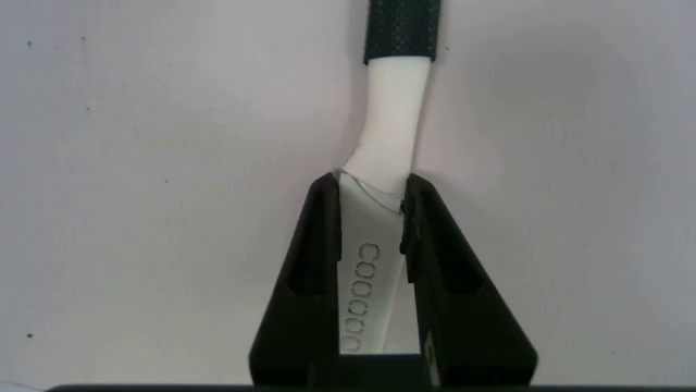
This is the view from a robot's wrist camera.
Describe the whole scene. Two black gripper jaws reach up from the bottom of the photo around a long white object with a dark, textured section at the top. It lies against a plain pale surface with a few small dark specks.
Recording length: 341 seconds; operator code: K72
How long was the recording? 341 seconds
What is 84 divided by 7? 12
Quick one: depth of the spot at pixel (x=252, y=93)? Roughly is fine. That's 12 cm.
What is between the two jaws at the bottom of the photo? A pale, flat piece with a row of small rounded marks is between the jaws.
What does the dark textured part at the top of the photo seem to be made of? It looks like rubber or textured plastic.
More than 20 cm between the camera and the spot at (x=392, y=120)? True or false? False.
